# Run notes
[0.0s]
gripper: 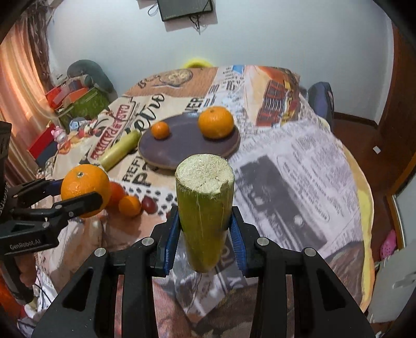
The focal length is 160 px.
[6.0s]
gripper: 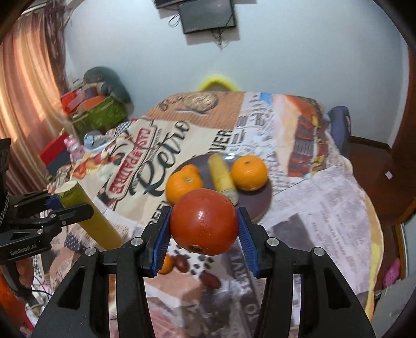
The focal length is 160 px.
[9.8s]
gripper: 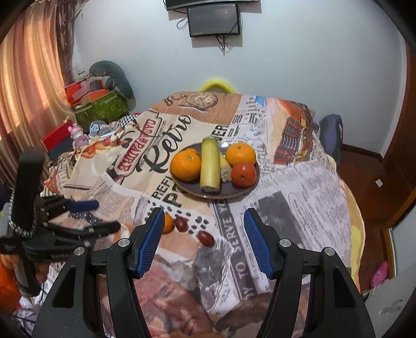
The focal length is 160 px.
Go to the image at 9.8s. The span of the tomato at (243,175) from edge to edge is 0.049 m.
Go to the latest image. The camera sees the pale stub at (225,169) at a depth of 0.314 m.
